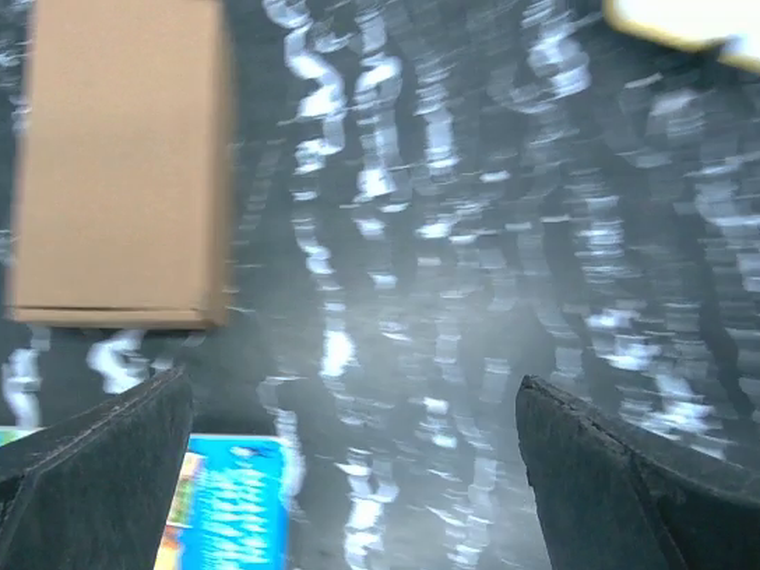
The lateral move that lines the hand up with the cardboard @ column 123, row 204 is 11.7 centimeters left.
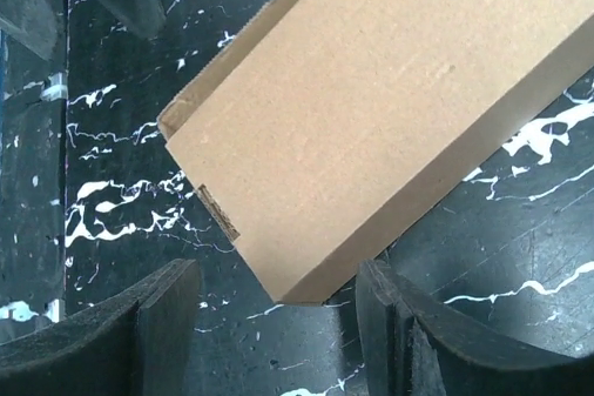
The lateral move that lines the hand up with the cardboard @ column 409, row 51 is 4.9 centimeters right.
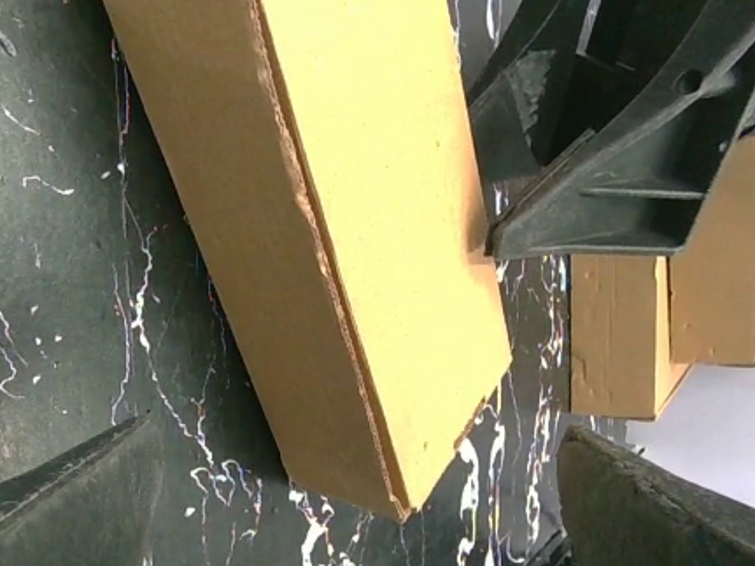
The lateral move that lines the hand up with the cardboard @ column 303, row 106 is 1.3 centimeters left.
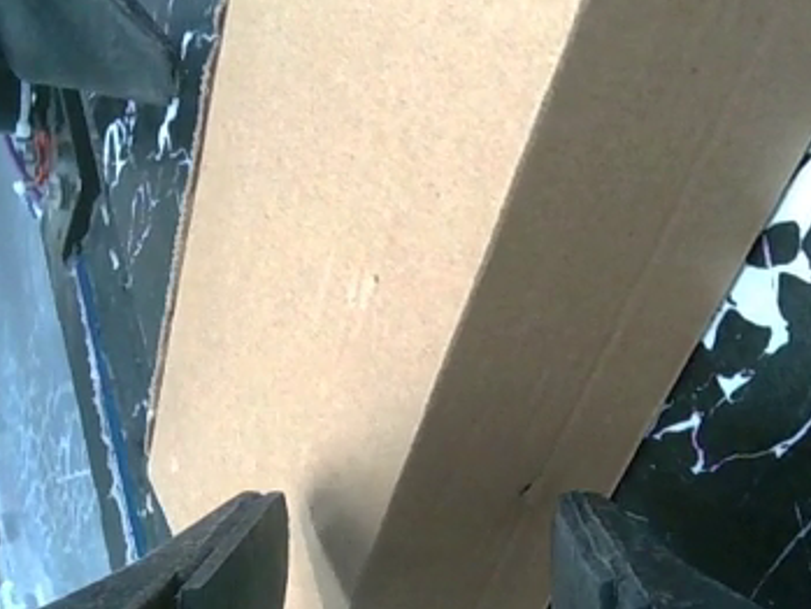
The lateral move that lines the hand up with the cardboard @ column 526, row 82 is 1.5 centimeters right.
